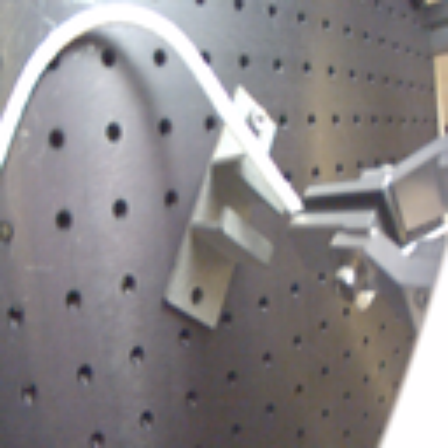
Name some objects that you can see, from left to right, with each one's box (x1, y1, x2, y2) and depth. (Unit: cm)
gray metal bracket: [164, 88, 280, 329]; 15.5 cm
silver metal bolt: [248, 108, 266, 133]; 18.3 cm

